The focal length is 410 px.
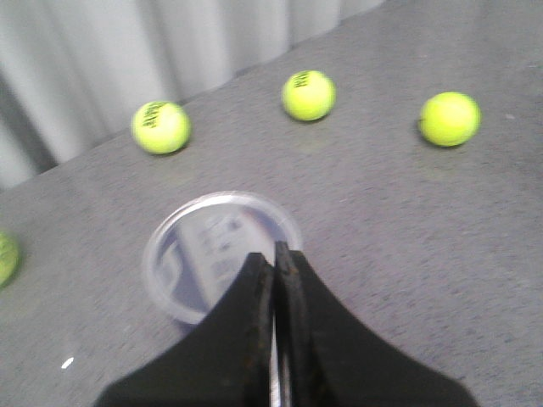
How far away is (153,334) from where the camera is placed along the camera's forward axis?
39.5 cm

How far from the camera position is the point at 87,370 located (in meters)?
0.376

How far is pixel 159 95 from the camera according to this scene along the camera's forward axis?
1.924 ft

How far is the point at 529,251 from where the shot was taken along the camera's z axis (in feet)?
1.408

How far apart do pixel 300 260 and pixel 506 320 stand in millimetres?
358

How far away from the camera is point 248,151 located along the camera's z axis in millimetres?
553

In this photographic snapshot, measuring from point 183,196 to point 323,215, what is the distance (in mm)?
171

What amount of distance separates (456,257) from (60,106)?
1.604 ft

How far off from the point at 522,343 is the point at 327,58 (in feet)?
1.612

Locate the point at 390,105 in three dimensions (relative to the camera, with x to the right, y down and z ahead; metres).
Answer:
(0.170, -0.113, 0.598)

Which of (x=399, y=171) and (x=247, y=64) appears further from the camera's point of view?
(x=247, y=64)

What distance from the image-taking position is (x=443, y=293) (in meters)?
0.404

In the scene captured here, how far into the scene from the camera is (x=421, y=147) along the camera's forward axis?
0.536 metres

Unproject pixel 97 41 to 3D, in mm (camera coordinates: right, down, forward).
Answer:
(-210, -173, 505)

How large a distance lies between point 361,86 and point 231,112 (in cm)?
20.2

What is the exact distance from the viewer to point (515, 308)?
0.390 metres

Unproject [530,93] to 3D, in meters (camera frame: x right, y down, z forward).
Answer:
(0.369, -0.130, 0.599)

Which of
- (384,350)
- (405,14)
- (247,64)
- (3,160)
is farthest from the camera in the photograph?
(405,14)

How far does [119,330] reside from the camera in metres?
0.400

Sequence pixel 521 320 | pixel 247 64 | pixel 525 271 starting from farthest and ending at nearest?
pixel 247 64 → pixel 525 271 → pixel 521 320

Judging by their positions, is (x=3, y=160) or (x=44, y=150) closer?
(x=3, y=160)

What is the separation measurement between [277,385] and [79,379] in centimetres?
24.5

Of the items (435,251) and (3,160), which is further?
(3,160)
